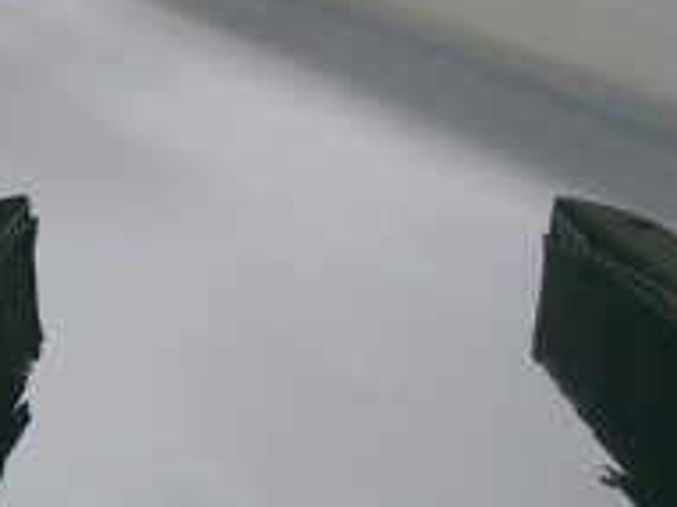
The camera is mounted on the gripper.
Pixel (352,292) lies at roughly 25.0 cm from the camera.
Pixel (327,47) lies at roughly 33.5 cm from the camera.
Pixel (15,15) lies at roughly 37.0 cm from the camera.
